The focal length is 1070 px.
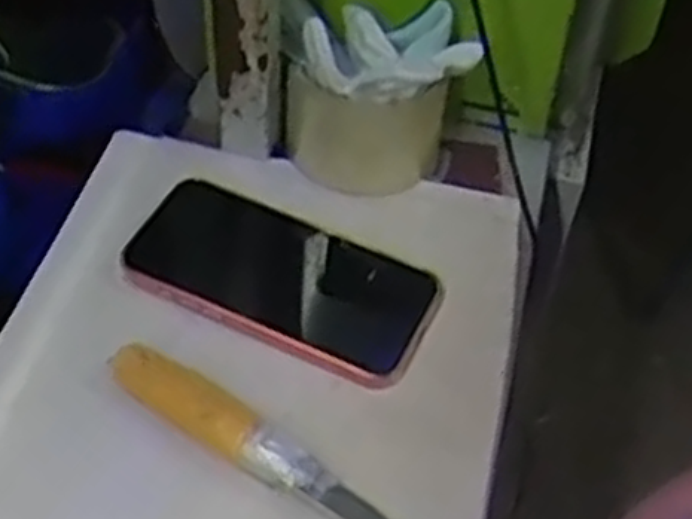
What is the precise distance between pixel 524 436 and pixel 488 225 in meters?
0.90

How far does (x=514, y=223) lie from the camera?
2.063 ft

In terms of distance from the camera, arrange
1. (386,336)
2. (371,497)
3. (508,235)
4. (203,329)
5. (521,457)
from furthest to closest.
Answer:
(521,457)
(386,336)
(508,235)
(203,329)
(371,497)

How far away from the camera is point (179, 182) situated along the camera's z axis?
24.66 inches

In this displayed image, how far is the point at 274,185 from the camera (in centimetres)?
63.0

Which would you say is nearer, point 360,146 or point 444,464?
point 444,464

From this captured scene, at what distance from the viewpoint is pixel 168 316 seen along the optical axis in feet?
1.86

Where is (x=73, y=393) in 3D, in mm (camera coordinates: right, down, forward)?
(-139, 69, 543)

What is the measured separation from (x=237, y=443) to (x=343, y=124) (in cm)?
21.8

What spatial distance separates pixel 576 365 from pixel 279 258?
3.901ft

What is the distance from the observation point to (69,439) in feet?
1.73

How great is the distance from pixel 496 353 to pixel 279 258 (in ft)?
1.22

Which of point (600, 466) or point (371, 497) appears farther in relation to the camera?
point (600, 466)

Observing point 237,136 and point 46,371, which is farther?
point 237,136

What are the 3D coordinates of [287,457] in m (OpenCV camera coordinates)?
(-0.027, 0.092, 0.500)

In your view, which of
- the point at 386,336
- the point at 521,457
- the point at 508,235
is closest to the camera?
the point at 508,235

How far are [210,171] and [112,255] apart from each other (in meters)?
0.08

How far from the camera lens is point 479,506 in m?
0.49

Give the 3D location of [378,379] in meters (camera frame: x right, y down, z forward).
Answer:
(0.017, 0.062, 0.555)

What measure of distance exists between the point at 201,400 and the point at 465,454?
129 millimetres

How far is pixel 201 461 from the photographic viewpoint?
517 millimetres

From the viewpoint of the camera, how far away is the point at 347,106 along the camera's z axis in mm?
622

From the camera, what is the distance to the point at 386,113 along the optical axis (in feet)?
2.04
